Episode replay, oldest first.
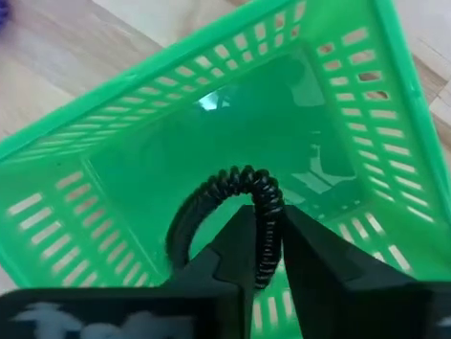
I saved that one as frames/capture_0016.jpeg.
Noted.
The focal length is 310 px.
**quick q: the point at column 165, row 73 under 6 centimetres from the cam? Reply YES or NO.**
NO

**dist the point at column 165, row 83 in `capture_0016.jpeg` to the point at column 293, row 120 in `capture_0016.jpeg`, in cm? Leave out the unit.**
6.7

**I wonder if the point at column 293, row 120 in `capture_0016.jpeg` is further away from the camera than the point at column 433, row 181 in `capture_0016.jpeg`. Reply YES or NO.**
YES

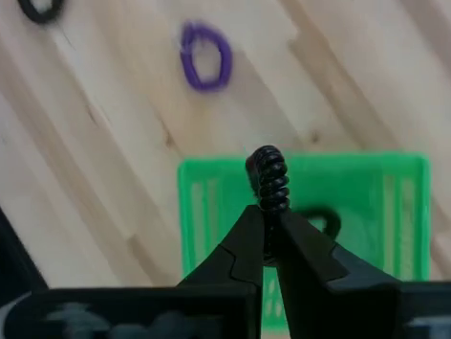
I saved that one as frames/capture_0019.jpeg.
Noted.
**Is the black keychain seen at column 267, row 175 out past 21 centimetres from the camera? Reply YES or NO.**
NO

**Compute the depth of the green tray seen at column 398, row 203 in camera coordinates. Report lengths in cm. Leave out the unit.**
19.6

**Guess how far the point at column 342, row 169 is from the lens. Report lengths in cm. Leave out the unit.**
22.9

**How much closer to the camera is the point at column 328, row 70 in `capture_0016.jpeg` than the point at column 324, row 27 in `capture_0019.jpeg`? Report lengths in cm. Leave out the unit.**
9.8

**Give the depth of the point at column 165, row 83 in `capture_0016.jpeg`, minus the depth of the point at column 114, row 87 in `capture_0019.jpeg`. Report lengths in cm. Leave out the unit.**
-17.0

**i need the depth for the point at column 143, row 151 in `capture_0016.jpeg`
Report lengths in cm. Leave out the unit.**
15.5

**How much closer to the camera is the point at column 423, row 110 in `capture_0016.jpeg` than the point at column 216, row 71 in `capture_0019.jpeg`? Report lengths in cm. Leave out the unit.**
16.3

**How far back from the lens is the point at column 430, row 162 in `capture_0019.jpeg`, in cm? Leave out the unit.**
21.6

